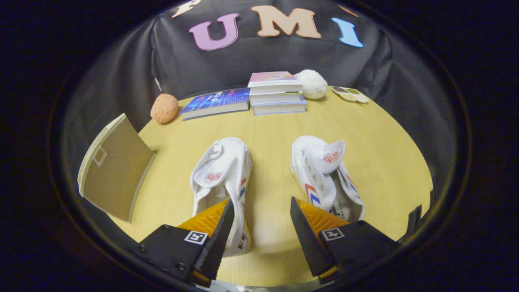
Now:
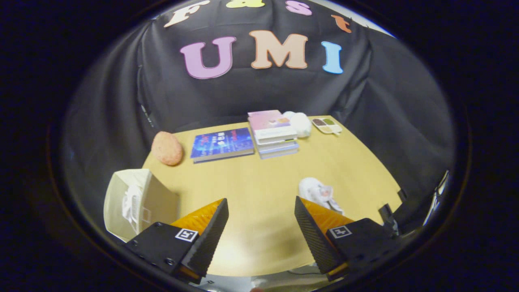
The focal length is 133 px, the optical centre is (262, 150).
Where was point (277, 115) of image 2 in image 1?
[284, 74]
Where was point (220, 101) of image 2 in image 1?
[229, 68]
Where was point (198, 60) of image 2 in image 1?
[206, 35]
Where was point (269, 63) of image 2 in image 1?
[277, 31]
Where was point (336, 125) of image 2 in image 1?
[362, 96]
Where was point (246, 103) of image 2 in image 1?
[256, 70]
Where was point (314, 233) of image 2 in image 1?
on the gripper
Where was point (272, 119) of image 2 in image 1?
[276, 75]
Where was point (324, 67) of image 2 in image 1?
[341, 39]
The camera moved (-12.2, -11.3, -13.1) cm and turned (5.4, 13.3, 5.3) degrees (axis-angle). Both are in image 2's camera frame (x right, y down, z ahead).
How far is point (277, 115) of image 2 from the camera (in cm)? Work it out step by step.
Same point in image 1: (284, 74)
Lens distortion: too large to triangulate
Depth by eye ~ 61.9 cm
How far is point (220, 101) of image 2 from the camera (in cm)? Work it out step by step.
Same point in image 1: (229, 68)
Lens distortion: too large to triangulate
Depth by eye ~ 71.7 cm
